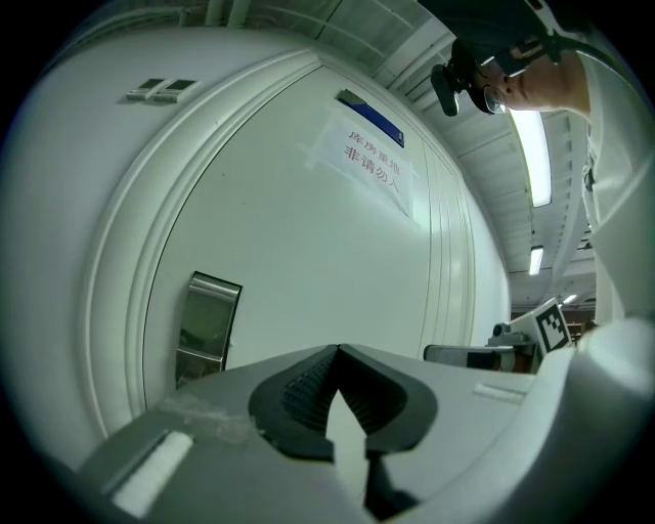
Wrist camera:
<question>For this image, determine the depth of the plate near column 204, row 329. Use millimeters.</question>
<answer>The plate near column 204, row 329 sits about 164 millimeters away.</answer>
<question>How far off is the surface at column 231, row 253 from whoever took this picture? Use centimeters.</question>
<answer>It's roughly 19.8 centimeters from the lens.</answer>
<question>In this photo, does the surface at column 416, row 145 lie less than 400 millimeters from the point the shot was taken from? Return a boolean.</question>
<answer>false</answer>
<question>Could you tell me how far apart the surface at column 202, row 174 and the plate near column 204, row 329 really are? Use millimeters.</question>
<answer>Somewhere around 229 millimeters.</answer>
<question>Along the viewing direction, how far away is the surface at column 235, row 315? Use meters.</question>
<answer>That's 0.192 meters.</answer>
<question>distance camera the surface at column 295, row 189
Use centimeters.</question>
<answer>The camera is 25.2 centimeters from the surface at column 295, row 189.</answer>
